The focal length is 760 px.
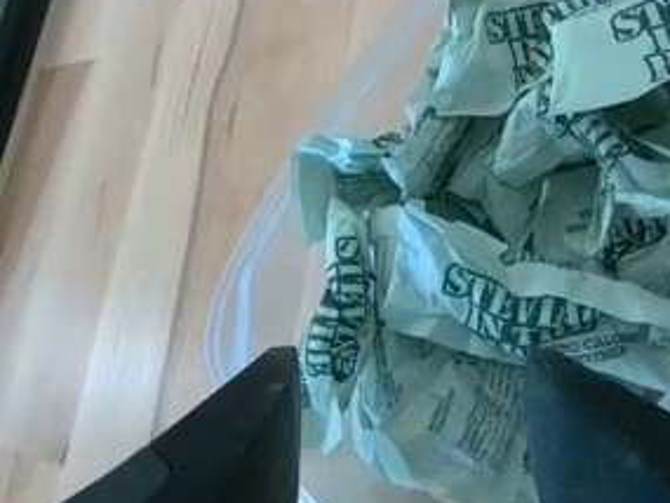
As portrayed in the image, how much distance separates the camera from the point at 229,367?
229 millimetres

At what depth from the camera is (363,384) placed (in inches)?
5.89

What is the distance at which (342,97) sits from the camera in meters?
0.237

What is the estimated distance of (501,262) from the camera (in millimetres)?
140

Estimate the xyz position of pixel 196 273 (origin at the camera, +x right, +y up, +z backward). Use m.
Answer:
(-0.045, -0.007, -0.249)

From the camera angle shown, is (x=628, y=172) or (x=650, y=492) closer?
(x=650, y=492)

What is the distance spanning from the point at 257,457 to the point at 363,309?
78mm

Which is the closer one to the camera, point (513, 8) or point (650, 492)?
point (650, 492)

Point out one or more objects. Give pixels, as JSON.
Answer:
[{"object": "clear tub", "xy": [257, 266]}]

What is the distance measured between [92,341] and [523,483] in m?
0.175

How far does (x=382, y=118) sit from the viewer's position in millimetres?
225

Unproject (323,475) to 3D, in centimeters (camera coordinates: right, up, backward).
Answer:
(-0.3, -5.8, -19.5)

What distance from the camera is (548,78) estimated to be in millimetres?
142

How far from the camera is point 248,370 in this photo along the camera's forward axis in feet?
0.324

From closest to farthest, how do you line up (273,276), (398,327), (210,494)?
(210,494)
(398,327)
(273,276)

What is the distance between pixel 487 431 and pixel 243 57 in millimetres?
174

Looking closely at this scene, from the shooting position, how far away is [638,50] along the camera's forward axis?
0.128 meters

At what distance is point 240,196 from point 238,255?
0.068 feet
